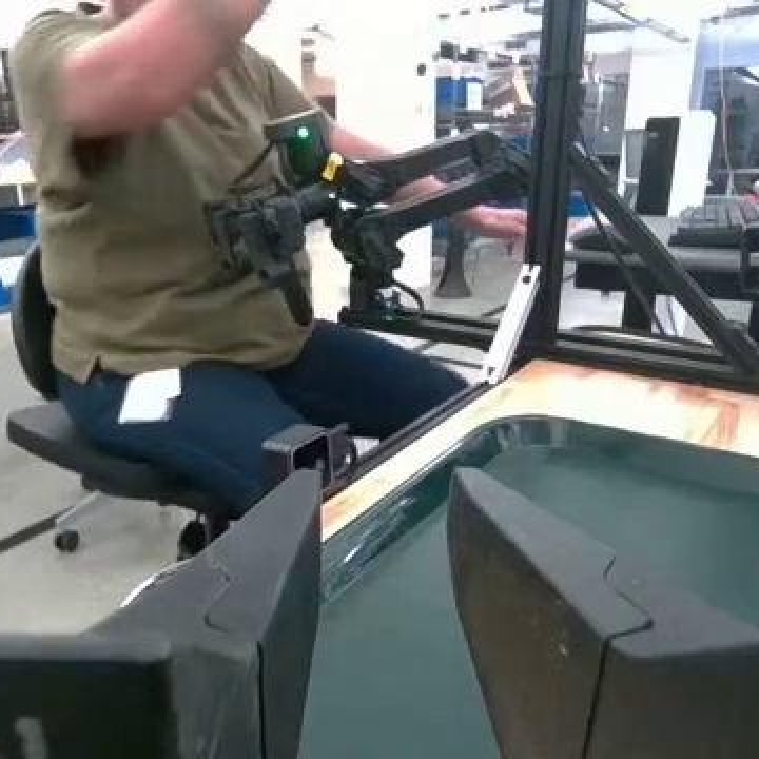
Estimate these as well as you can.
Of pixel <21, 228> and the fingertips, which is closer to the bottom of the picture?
The fingertips are closer to the bottom edge than pixel <21, 228>.
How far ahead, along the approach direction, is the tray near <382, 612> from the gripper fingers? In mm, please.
Moving straight along its axis, the tool tip reaches the level of the tray near <382, 612> after 219 millimeters.
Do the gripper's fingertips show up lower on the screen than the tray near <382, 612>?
No.
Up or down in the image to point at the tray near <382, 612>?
In this camera frame, the fingers aim at the tray near <382, 612> once they move down.
